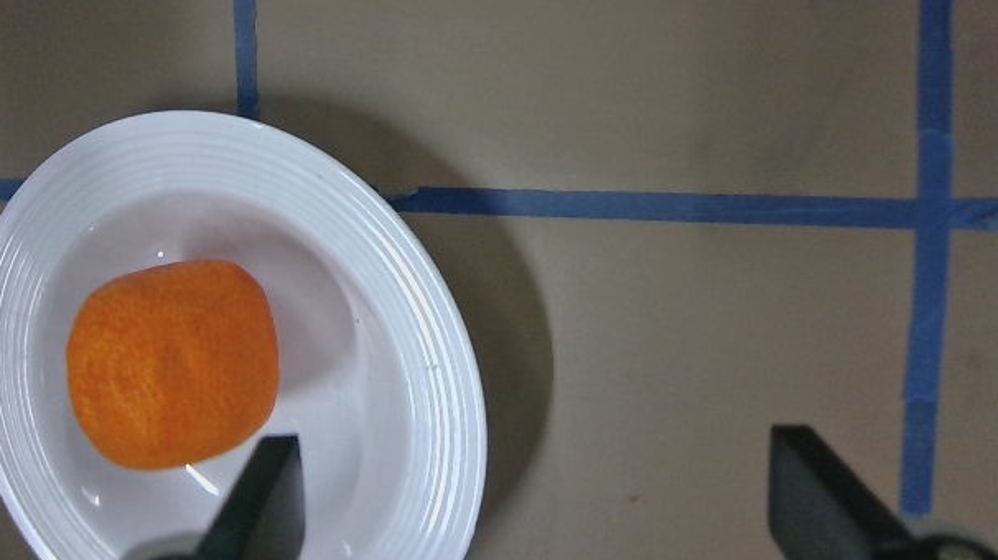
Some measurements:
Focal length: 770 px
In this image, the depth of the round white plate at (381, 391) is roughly 288 millimeters.
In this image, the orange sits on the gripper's left.
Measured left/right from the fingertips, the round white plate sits 47 millimeters to the left.
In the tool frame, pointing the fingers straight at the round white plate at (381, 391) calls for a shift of 47 millimeters to the left and 40 millimeters down.
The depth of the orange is 252 millimeters.
